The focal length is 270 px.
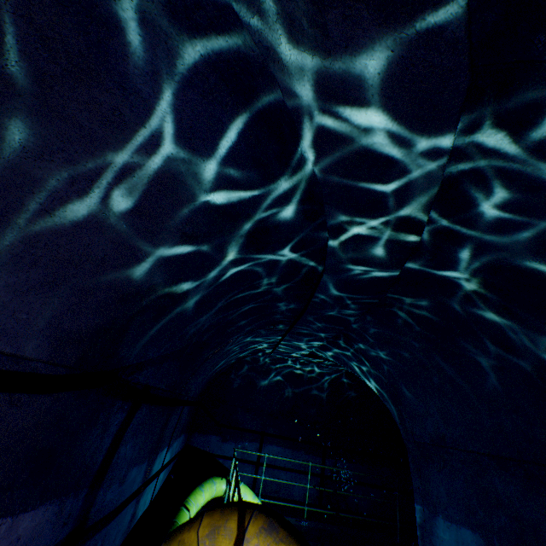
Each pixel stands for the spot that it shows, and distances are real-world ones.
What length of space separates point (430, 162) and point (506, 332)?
2.12 meters

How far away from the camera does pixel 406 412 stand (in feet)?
16.8

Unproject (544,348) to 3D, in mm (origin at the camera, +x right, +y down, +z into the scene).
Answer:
(2451, 681, 2463)

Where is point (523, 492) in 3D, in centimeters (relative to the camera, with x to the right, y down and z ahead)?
(282, 247, 307)

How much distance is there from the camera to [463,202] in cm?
200

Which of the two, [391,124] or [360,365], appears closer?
[391,124]

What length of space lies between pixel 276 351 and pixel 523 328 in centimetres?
578

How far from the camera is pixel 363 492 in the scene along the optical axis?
856 centimetres

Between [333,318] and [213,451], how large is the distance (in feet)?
22.5

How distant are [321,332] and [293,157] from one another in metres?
3.93

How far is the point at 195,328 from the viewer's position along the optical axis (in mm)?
3357

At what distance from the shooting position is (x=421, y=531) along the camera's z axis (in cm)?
452

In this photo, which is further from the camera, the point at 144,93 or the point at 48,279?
the point at 48,279

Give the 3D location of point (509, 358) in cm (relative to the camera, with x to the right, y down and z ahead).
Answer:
(250, 91, 289)

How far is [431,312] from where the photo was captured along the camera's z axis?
342 cm

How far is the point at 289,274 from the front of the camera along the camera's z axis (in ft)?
11.0

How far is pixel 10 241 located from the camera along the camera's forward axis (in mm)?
1613

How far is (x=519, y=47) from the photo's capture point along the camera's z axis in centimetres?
121

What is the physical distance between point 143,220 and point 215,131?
0.79m

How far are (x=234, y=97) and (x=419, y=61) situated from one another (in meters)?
0.96

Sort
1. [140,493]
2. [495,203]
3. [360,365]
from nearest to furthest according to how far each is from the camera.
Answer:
[495,203], [140,493], [360,365]

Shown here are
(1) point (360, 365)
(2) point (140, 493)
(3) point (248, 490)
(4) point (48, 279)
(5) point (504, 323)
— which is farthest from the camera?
(3) point (248, 490)

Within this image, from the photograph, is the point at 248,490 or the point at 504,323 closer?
the point at 504,323
